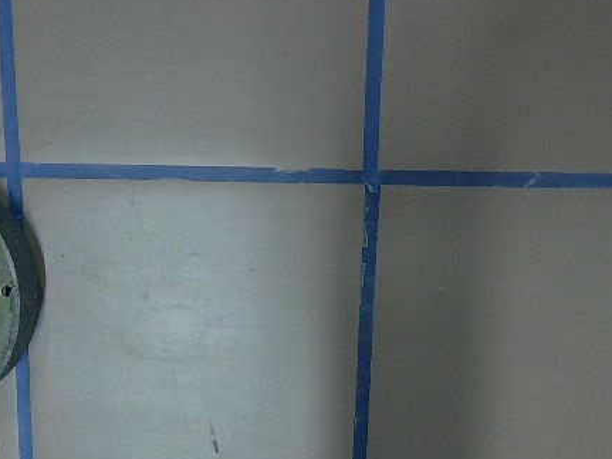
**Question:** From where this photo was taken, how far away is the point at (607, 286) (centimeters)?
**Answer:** Looks like 45.1 centimeters.

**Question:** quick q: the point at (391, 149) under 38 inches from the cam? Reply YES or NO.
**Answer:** YES.

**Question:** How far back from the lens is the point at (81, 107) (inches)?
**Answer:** It's roughly 16.9 inches from the lens.

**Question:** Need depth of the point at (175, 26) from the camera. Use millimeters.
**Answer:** Close to 424 millimeters.

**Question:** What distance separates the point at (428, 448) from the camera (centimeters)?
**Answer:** That's 46.5 centimeters.

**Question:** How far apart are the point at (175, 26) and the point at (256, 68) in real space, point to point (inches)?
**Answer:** ~2.3 inches

